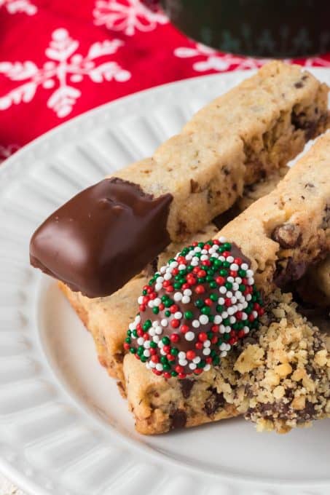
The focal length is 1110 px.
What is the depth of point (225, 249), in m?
0.26
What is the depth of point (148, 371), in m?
0.27
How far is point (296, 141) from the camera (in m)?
0.31
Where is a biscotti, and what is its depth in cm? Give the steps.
Location: (181, 182)
Edges: (49, 274), (320, 84)
Size in the image = √((320 - 49)² + (274 - 84)²) = 331 px
True size ≈ 8.6 cm
Depth = focal length · true size / size in the image = 1110 · 8.6 / 331 = 28.8 cm
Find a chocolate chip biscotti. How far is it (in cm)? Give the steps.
Location: (124, 300)
Edges: (92, 335), (286, 167)
Size in the image = √((286 - 92)² + (335 - 167)²) = 257 px
True size ≈ 6.7 cm
Depth = focal length · true size / size in the image = 1110 · 6.7 / 257 = 28.9 cm
